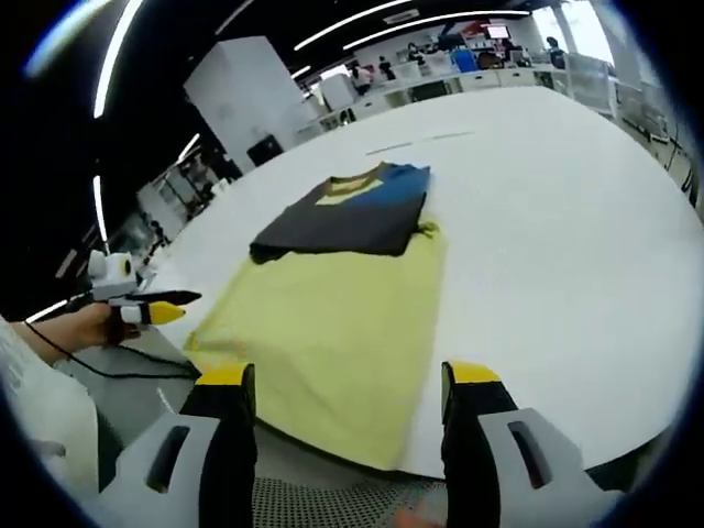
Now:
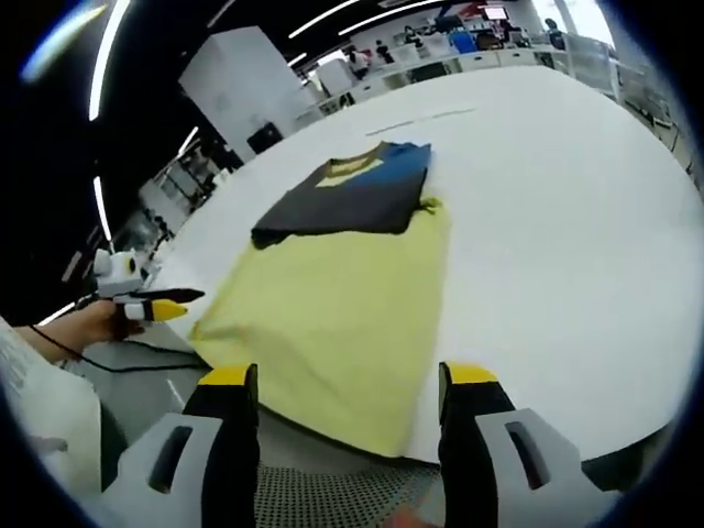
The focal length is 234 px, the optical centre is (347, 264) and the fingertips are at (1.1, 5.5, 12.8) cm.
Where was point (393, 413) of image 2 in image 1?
[388, 428]
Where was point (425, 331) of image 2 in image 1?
[420, 350]
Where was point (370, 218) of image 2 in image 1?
[368, 239]
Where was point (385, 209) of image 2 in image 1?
[384, 231]
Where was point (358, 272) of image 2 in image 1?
[355, 292]
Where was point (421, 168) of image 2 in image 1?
[420, 192]
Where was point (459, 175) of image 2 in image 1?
[456, 199]
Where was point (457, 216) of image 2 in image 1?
[453, 240]
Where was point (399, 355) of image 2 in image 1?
[395, 373]
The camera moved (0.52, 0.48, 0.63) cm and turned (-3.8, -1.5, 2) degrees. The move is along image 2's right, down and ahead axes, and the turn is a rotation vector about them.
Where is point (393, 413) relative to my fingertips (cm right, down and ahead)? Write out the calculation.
Same point in image 1: (388, 428)
Lens distortion: too large to triangulate
Estimated depth: about 12.7 cm
Right of the camera: about 3.0 cm
Down from the camera: about 9.7 cm
Offset = (right, down, depth) - fingertips = (3.0, 9.7, 12.7) - (1.1, 5.5, 12.8) = (1.9, 4.2, -0.1) cm
Would the fingertips close on that exact spot? no
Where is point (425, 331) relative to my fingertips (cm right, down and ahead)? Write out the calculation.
Same point in image 1: (420, 350)
Lens distortion: small
Corrected for the turn = (420, 350) rotated by (3.8, 1.5, -2) degrees = (428, 331)
Shift in x = 428 - 425 = 3 px, too small to triangulate
Estimated depth: about 15.8 cm
Right of the camera: about 5.6 cm
Down from the camera: about 4.9 cm
Offset = (right, down, depth) - fingertips = (5.6, 4.9, 15.8) - (1.1, 5.5, 12.8) = (4.5, -0.6, 3.0) cm
Would the fingertips close on that exact spot? no
